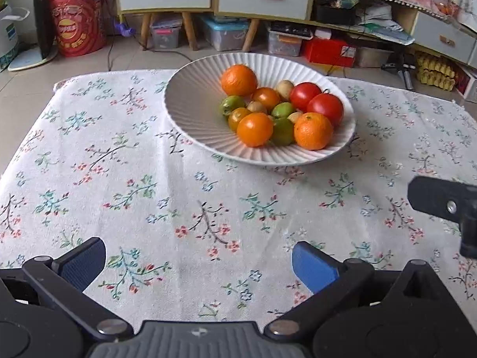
Width of the orange tomato at (254, 131) greater than 6 cm? True or false? False
What's the as-the-crow-flies distance from the orange tomato at (254, 131) to the white ribbed plate at (193, 94)? (Unit: centimeters) 9.8 cm
How far does the camera sit from the cloth at (200, 232)? (Unit: centimeters) 23.8 cm
Estimate the distance from the camera to the white ribbed plate. (Unit: centimeters) 32.0 cm
